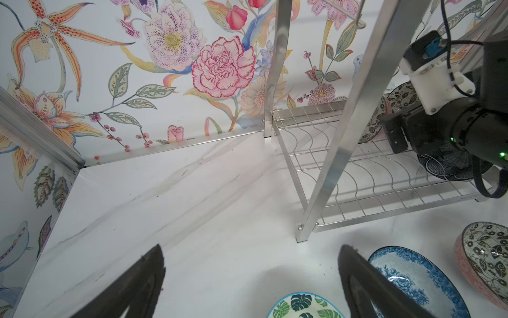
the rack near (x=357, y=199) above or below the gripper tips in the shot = above
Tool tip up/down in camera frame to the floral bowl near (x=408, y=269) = down
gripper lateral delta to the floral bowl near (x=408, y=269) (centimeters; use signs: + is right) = 24.4
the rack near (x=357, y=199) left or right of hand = right
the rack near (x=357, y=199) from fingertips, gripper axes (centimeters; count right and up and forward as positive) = (22.6, -15.9, 23.2)
